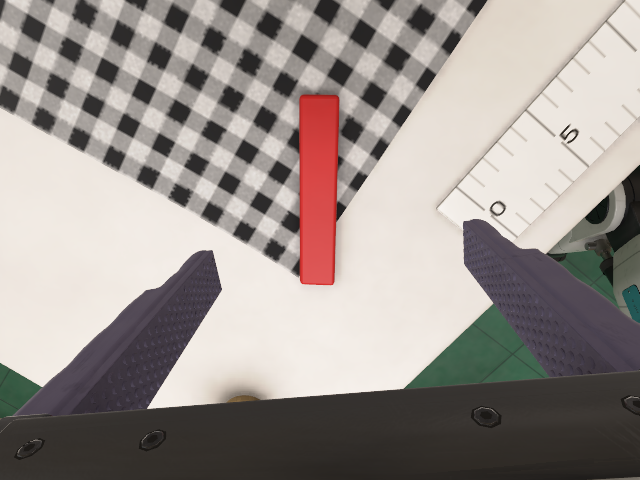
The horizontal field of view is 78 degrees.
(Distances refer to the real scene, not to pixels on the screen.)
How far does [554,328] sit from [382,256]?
281 millimetres

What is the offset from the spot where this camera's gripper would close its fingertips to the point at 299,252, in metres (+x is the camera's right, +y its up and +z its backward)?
(-0.029, -0.004, -0.187)

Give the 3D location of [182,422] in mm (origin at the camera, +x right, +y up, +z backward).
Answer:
(-26, -34, -75)

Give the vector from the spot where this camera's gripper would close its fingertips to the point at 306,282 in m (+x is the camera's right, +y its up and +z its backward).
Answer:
(-0.022, -0.034, -0.188)

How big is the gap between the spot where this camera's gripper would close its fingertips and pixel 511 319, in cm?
9.0

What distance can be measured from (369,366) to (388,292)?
9.2cm

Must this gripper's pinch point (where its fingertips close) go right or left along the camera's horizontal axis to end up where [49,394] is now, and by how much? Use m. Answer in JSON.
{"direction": "left", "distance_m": 0.082}

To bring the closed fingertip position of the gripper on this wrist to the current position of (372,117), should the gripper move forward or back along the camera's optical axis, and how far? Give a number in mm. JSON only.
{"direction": "forward", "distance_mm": 142}

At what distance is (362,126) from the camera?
353 mm

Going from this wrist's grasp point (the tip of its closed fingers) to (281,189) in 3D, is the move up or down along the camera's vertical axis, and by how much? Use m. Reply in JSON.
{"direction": "up", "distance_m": 0.057}

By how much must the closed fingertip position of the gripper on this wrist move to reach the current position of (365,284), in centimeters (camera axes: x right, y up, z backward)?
(3.7, -3.6, -19.6)

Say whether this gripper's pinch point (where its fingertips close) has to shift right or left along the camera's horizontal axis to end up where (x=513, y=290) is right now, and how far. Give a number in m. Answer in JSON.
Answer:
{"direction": "right", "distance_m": 0.060}

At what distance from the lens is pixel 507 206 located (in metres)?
0.367

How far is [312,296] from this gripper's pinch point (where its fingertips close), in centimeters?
21.0

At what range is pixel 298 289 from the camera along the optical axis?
0.410 m

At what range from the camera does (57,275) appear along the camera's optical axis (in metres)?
0.418

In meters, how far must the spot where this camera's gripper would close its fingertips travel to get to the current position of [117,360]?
0.116

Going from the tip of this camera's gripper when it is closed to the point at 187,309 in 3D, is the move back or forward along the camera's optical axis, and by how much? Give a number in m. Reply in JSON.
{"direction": "back", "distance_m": 0.036}

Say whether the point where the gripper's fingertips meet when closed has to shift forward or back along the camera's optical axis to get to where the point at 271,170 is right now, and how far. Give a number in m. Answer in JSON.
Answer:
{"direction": "forward", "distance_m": 0.162}

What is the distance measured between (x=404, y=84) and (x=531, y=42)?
106 mm
